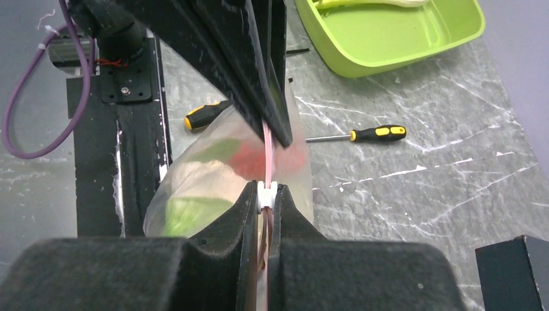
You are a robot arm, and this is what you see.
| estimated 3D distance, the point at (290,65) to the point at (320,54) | 2.4 inches. |
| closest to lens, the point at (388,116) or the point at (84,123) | The point at (84,123). |
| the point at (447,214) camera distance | 19.4 inches. |
